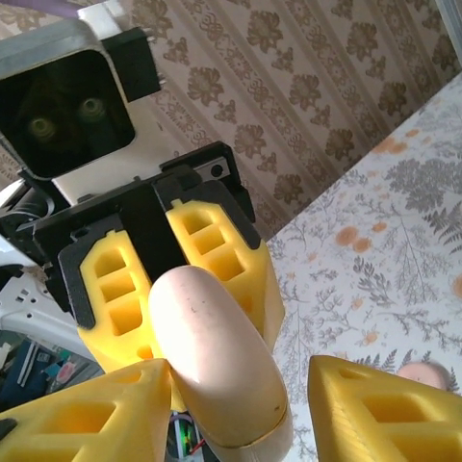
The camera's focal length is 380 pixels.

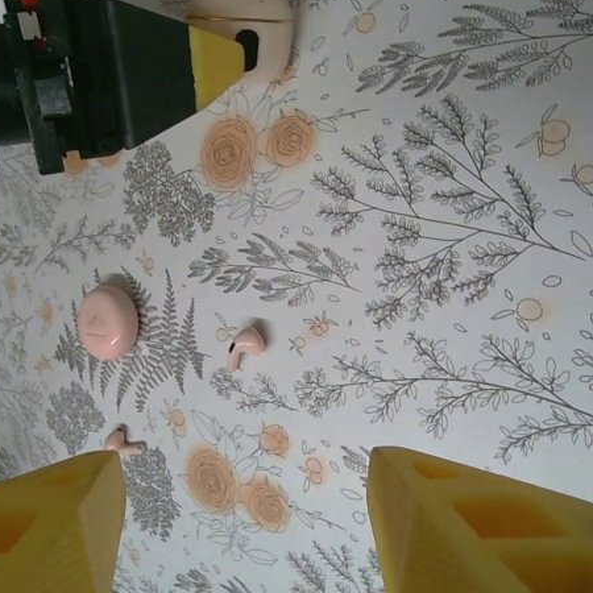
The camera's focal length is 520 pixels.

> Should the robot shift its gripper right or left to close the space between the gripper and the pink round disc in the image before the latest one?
Right.
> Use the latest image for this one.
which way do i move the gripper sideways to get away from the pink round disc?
Right.
